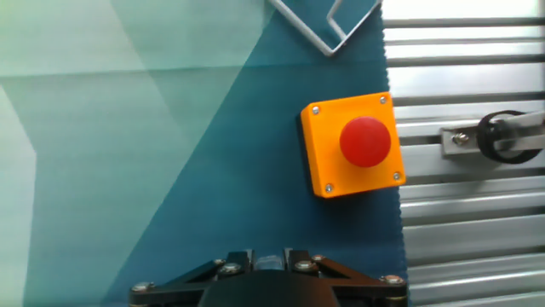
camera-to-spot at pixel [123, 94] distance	360 mm
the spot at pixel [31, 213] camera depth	343 mm
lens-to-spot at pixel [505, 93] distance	404 mm
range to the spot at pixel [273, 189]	369 mm
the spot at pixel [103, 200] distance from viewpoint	351 mm
